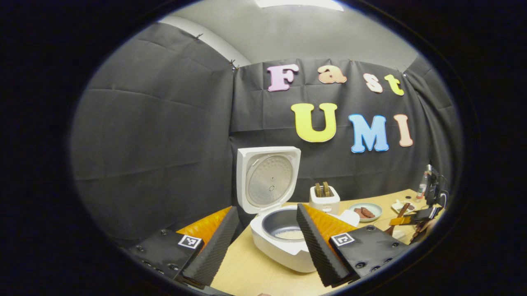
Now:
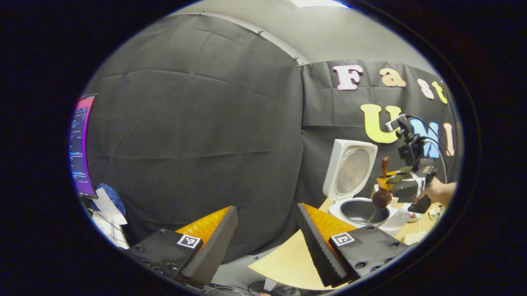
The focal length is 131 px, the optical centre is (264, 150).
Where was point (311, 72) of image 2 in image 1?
[244, 74]
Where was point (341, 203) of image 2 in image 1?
[265, 215]
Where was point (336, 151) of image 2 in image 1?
[240, 162]
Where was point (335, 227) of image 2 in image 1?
on the gripper
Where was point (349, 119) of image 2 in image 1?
[279, 121]
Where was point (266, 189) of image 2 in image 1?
[198, 202]
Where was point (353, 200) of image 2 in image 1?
[281, 210]
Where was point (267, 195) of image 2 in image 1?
[201, 208]
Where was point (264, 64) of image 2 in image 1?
[191, 70]
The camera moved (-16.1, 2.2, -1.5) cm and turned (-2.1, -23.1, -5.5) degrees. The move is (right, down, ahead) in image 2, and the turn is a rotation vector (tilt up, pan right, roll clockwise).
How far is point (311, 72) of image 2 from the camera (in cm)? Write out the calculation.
Same point in image 1: (244, 74)
Lens distortion: too large to triangulate
Depth ≈ 108.9 cm
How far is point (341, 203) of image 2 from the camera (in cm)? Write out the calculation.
Same point in image 1: (265, 215)
Lens distortion: too large to triangulate
Depth ≈ 42.6 cm
